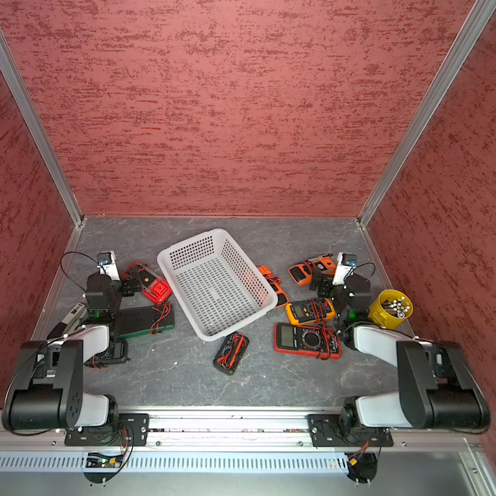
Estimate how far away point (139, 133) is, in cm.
98.0
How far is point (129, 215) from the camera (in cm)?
126.1
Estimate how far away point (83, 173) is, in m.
1.104
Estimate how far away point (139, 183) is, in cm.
113.4
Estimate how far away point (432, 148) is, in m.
0.901
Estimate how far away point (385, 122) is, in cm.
95.5
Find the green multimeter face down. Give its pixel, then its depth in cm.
(133, 321), 91.5 cm
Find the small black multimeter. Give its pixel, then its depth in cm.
(120, 351), 84.4 cm
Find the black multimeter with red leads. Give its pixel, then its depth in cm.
(226, 360), 82.2 cm
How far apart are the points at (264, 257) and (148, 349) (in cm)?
52.1
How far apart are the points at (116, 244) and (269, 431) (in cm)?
79.9
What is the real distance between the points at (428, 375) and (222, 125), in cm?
81.7
